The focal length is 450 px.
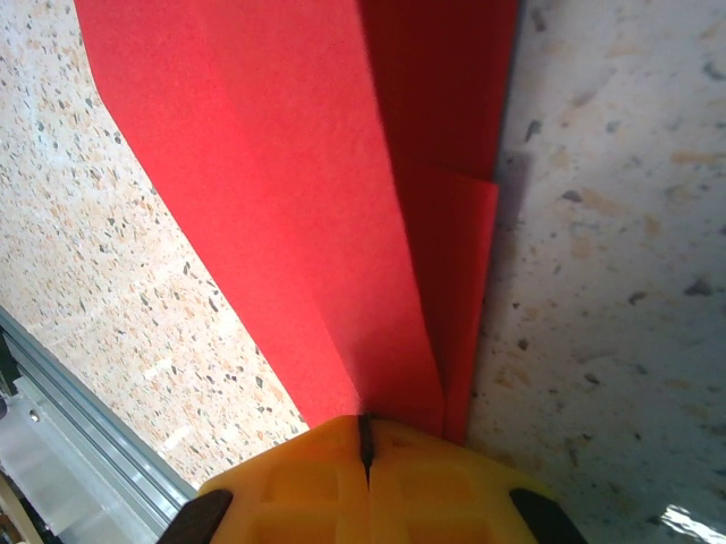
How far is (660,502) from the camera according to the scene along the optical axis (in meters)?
0.06

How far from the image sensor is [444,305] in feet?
0.22

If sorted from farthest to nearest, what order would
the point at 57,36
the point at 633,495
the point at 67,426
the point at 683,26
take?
the point at 67,426, the point at 57,36, the point at 633,495, the point at 683,26

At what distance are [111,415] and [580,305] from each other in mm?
233

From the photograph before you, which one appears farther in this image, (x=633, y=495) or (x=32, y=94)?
(x=32, y=94)

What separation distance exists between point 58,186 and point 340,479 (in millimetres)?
137

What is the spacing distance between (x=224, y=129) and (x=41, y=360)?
26.0 cm

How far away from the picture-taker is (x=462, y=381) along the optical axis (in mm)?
71

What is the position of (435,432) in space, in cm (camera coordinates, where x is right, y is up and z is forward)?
(1.2, -2.8, 7.8)

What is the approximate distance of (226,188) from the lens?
88mm

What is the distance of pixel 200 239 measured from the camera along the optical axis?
0.10 metres

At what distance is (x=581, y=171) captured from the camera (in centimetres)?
5.0

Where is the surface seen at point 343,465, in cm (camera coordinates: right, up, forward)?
(-0.3, -3.0, 7.0)

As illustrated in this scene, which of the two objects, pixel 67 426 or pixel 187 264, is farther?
pixel 67 426

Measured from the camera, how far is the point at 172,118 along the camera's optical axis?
0.09 metres

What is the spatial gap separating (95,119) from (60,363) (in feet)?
0.60

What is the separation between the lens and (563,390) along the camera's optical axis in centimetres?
6.3

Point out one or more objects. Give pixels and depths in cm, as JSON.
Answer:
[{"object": "overlapping red layers", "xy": [284, 170], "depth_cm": 7.2}]
